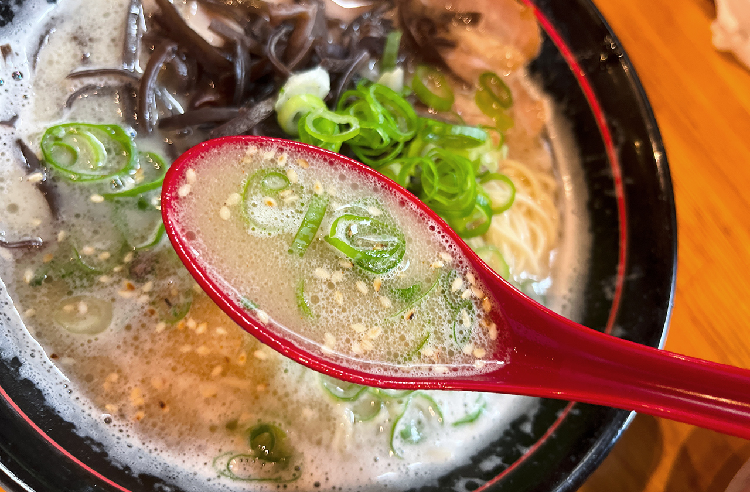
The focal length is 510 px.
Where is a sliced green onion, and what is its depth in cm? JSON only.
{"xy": [89, 151], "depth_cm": 11.3}
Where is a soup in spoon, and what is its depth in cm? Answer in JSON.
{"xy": [329, 256], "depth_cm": 9.4}
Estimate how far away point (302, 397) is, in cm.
10.9
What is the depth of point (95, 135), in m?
0.115
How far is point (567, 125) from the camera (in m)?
0.131
